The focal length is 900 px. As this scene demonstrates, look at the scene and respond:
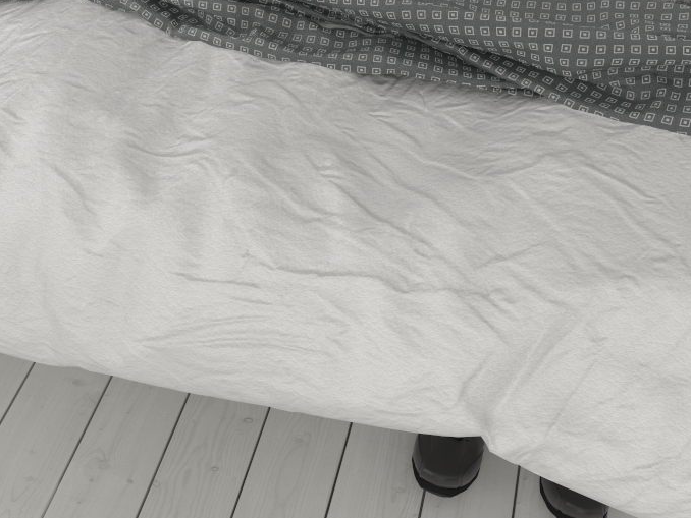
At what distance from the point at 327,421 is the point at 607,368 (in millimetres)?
582

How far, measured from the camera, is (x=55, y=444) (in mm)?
1503

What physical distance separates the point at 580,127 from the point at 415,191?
25cm

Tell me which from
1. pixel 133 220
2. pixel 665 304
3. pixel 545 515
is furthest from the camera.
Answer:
pixel 545 515

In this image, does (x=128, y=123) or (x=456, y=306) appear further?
(x=128, y=123)

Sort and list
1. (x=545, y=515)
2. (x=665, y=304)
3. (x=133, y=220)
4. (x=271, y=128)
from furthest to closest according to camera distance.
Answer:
(x=545, y=515)
(x=271, y=128)
(x=133, y=220)
(x=665, y=304)

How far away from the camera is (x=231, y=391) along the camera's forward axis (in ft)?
3.87

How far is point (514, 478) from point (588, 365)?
440 mm

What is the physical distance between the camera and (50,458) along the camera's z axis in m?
1.49

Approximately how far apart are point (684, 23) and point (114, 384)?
1088 millimetres

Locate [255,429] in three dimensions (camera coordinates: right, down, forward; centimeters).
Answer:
(-15, 29, 153)

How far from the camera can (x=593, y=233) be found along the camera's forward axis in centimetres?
113

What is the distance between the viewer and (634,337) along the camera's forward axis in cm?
110

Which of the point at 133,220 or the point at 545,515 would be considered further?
the point at 545,515

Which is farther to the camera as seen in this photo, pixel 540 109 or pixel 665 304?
pixel 540 109

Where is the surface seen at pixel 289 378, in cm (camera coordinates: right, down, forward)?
(-7, 15, 114)

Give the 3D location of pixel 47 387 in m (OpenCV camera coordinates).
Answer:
(-0.52, 0.22, 1.58)

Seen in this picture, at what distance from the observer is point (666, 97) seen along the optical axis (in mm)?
1238

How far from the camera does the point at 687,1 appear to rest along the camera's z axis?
1382 millimetres

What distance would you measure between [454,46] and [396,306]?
439 mm

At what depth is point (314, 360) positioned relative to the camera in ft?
3.69

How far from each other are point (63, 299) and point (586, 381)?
68cm

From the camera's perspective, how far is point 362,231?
44.9 inches
